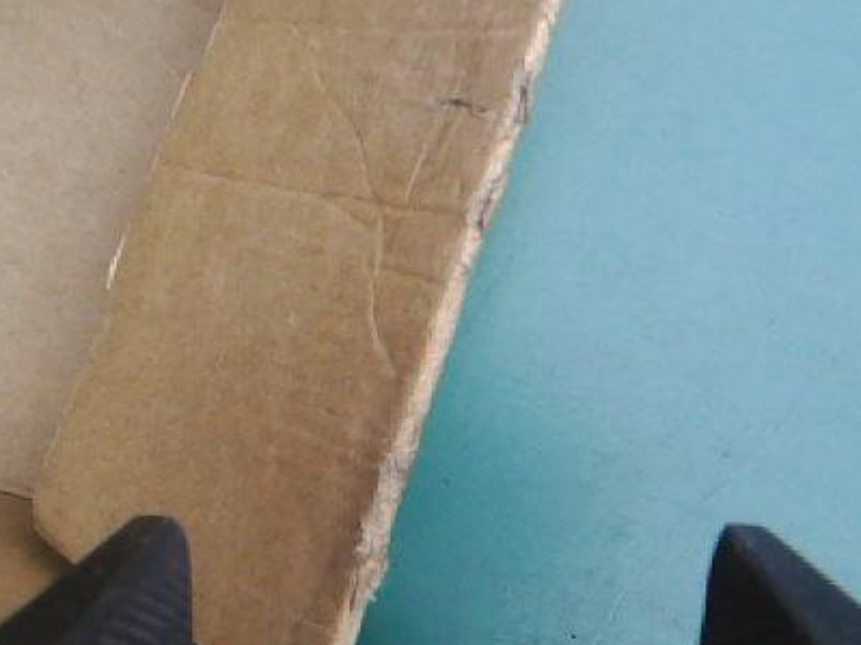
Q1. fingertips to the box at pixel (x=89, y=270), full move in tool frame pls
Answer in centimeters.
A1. 10.0 centimeters to the left; 2.2 centimeters down; 18.4 centimeters forward

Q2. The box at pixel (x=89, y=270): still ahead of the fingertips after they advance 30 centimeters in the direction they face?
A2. no

